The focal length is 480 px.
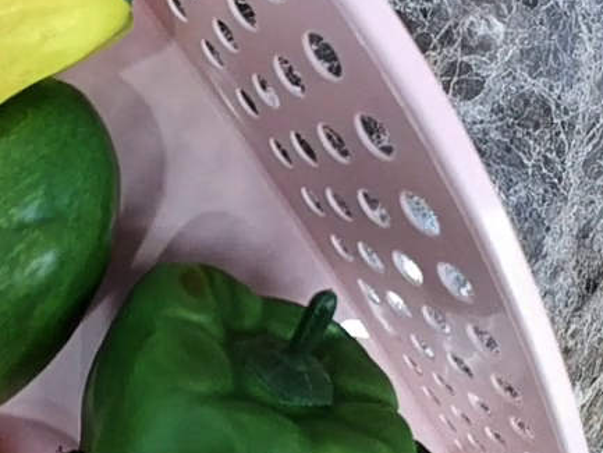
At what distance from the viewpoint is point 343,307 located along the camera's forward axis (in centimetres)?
15.2

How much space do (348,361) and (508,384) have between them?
0.034m

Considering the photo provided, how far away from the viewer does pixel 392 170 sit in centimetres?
7.6

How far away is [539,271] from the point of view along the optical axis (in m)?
0.182

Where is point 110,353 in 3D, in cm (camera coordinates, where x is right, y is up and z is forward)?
(-3.8, -2.6, 8.9)

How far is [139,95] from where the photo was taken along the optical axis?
0.124 meters

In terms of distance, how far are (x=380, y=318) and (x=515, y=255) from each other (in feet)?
0.232

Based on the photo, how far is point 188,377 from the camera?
0.076m

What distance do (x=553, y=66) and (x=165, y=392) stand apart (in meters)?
0.188

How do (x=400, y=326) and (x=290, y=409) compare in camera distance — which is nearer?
(x=290, y=409)

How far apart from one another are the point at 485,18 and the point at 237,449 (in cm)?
16.6

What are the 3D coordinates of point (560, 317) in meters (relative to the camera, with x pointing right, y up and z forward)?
(0.116, -0.040, 0.190)

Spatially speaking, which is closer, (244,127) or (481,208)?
(481,208)

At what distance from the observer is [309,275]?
0.146m

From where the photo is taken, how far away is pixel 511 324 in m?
0.073

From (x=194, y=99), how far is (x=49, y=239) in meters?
0.064

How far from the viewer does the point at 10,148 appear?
0.251ft

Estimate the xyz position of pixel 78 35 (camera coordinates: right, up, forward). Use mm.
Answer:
(-40, 35, 75)

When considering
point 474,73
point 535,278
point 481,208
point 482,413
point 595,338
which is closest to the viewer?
point 481,208

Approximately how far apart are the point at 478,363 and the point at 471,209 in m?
0.045

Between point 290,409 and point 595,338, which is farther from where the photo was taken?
point 595,338

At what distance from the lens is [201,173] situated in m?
0.132

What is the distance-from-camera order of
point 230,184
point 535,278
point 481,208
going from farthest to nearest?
point 535,278, point 230,184, point 481,208
